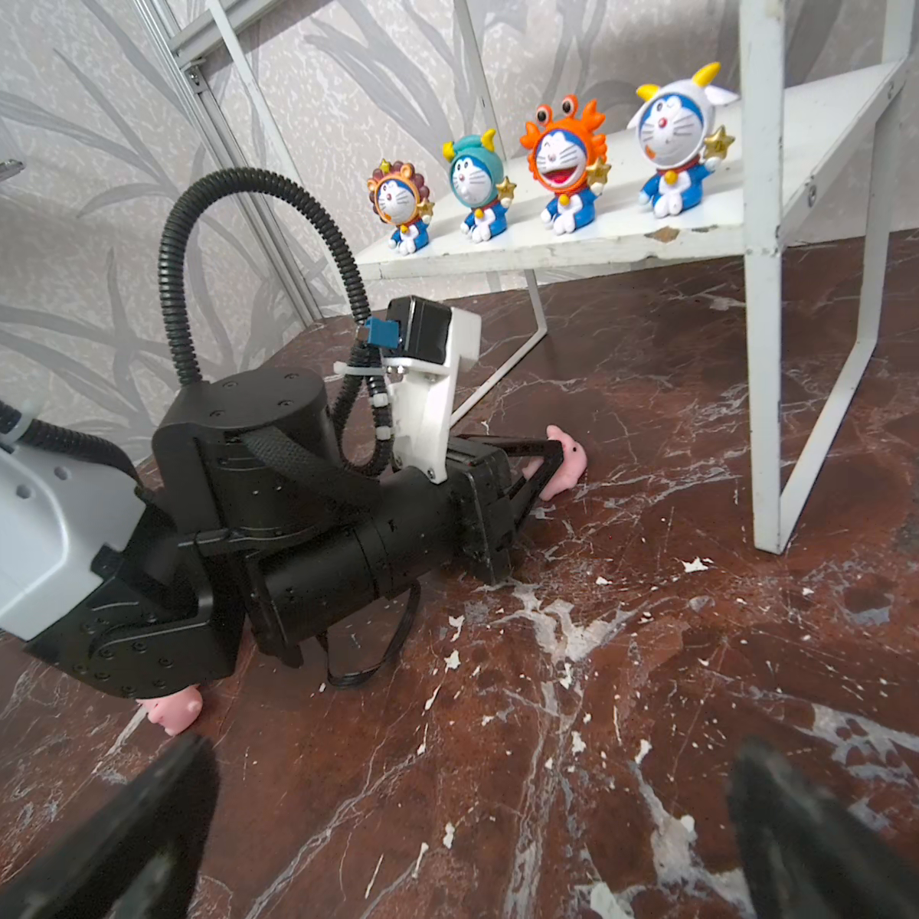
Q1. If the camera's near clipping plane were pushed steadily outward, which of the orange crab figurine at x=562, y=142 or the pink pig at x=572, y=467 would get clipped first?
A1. the orange crab figurine

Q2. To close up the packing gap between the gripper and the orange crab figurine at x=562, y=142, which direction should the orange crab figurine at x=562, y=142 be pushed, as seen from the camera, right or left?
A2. left

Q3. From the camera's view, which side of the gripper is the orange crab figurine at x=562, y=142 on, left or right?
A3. right

